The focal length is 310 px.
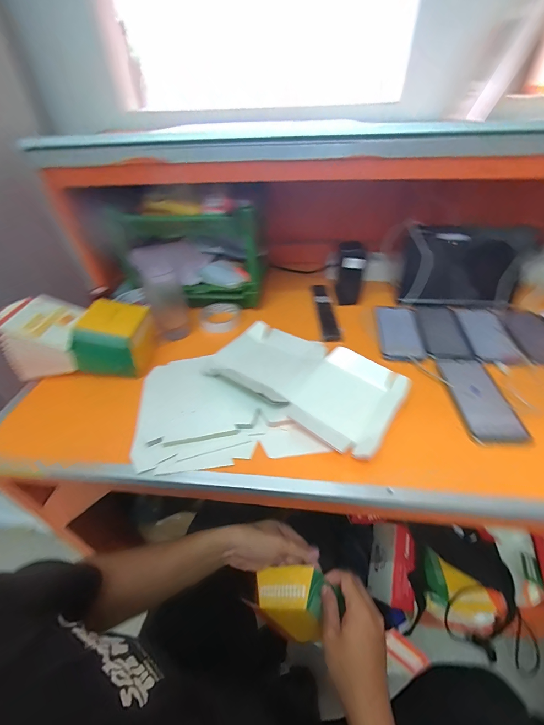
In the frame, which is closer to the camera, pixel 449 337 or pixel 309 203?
pixel 449 337

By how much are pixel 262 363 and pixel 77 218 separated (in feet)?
1.53

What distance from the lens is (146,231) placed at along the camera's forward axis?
0.62 meters

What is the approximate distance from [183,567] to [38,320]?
47.0cm

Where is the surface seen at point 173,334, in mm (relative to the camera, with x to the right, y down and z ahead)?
(-203, -57, 640)

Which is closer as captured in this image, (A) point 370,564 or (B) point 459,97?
(B) point 459,97

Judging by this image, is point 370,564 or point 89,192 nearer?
point 89,192

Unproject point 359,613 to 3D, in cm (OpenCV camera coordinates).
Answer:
(10.2, 29.1, 36.1)

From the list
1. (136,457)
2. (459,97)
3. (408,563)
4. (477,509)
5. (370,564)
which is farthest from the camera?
(370,564)

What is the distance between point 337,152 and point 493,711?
92.1 centimetres

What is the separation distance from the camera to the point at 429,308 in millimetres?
652

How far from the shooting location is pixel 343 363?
533 mm

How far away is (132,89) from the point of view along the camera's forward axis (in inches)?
29.42

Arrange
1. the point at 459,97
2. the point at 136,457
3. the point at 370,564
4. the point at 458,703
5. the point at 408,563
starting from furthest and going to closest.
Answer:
1. the point at 370,564
2. the point at 408,563
3. the point at 459,97
4. the point at 458,703
5. the point at 136,457

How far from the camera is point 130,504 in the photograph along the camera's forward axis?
699 mm

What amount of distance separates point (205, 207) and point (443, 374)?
53.8 cm

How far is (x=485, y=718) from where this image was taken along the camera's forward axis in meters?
0.47

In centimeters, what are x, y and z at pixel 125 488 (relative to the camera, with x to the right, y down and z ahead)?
(-21.0, 18.1, 44.6)

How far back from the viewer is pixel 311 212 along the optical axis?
28.86 inches

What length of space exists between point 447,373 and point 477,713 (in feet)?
1.72

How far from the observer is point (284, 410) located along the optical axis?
1.563 ft

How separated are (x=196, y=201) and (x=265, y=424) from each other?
44.3 cm

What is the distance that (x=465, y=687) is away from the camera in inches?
19.77
